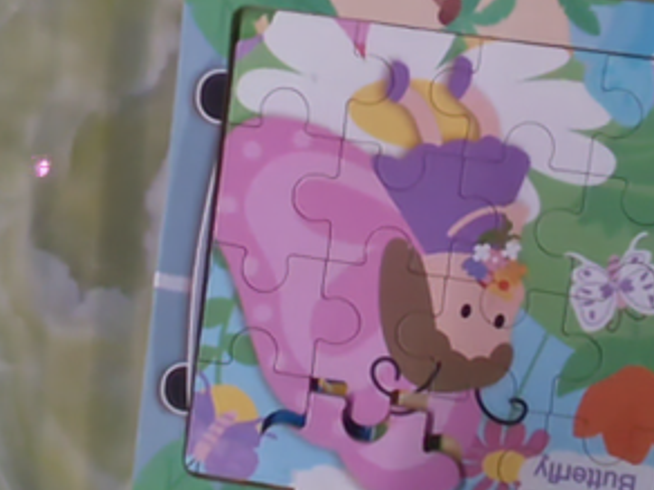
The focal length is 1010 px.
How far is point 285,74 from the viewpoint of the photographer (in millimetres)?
256

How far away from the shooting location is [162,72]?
0.870ft

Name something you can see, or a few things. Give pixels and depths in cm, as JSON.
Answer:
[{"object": "puzzle", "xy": [446, 231], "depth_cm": 25.5}]

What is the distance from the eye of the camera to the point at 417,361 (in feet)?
0.848

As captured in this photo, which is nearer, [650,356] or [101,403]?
[650,356]

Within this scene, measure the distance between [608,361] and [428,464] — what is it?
0.175ft

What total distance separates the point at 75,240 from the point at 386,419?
0.310ft

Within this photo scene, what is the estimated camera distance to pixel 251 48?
0.843 feet

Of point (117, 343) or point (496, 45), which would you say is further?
point (117, 343)

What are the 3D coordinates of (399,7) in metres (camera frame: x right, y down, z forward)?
(0.018, -0.059, 0.252)

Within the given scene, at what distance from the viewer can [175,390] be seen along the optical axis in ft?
0.877

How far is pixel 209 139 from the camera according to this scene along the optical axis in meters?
0.261

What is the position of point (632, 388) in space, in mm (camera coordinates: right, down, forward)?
(78, 37, 254)

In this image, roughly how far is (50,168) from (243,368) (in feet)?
0.238

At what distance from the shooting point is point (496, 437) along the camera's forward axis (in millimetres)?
258

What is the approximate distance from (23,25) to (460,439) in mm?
155

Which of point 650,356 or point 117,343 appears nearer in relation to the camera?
point 650,356

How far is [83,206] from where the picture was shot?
270 millimetres
